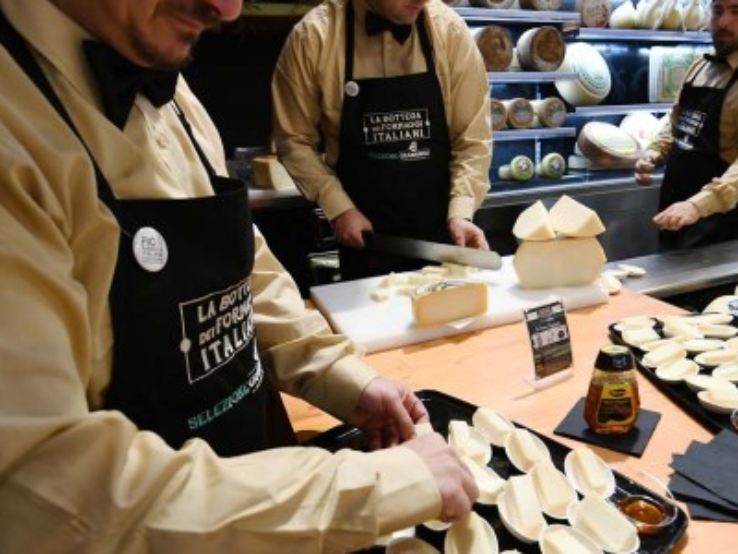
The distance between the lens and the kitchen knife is 64.0 inches.
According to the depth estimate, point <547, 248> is 57.6 inches from the camera.
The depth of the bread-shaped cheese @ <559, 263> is 57.8 inches.
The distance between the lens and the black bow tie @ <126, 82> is 29.3 inches.
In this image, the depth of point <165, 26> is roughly 29.0 inches.
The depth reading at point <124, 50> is 29.0 inches.
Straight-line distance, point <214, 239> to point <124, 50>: 8.4 inches.
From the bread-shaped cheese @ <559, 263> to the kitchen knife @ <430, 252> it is 12.2 inches.
